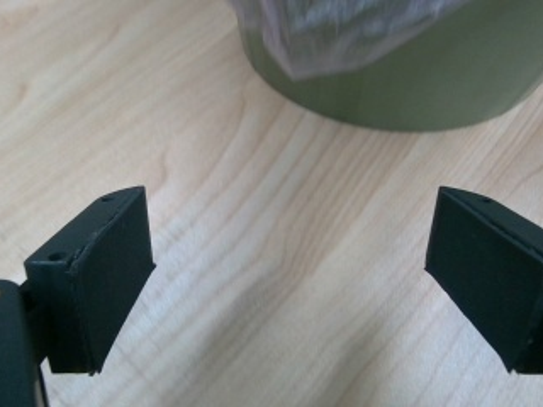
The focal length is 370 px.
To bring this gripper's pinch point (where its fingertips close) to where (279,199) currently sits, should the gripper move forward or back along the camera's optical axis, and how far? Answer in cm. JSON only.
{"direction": "forward", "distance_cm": 3.6}

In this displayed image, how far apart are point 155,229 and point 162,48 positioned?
11.5cm

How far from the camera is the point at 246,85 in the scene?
0.185m

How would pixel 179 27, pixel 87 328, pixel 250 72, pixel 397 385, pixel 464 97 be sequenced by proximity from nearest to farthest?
pixel 87 328, pixel 397 385, pixel 464 97, pixel 250 72, pixel 179 27

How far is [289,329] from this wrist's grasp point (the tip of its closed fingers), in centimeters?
3.6

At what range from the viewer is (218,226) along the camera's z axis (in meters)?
0.145

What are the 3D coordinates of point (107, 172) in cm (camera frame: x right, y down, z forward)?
(-7.2, -1.4, 16.0)

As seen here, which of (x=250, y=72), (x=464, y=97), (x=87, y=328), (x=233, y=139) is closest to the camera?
(x=87, y=328)

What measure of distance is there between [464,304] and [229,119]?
0.126 m

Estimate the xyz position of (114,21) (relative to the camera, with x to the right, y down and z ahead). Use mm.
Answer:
(-96, -111, 220)

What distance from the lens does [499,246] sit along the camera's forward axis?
2.91 inches

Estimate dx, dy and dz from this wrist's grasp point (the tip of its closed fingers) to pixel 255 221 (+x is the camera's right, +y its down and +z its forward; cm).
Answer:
(-1.3, -0.1, 3.2)

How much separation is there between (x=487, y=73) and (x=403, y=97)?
0.099ft

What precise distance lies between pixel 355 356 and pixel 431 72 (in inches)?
4.02

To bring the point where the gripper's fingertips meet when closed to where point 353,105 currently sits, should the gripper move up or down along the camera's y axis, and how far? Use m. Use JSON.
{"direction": "up", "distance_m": 0.049}

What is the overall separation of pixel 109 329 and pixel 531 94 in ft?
0.658

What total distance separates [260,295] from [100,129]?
112 millimetres

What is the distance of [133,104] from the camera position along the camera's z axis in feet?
0.596

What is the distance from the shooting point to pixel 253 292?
0.429 feet

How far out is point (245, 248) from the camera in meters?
0.140

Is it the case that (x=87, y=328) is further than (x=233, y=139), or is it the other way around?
(x=233, y=139)

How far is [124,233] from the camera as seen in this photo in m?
0.079

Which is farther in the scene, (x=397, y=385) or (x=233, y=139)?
(x=233, y=139)

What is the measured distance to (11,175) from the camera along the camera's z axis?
0.161 metres

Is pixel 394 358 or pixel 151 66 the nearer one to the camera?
pixel 394 358

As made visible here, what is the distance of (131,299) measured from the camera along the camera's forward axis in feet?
0.272

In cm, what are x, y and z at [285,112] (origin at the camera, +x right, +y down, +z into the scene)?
(0.7, -4.3, 17.5)
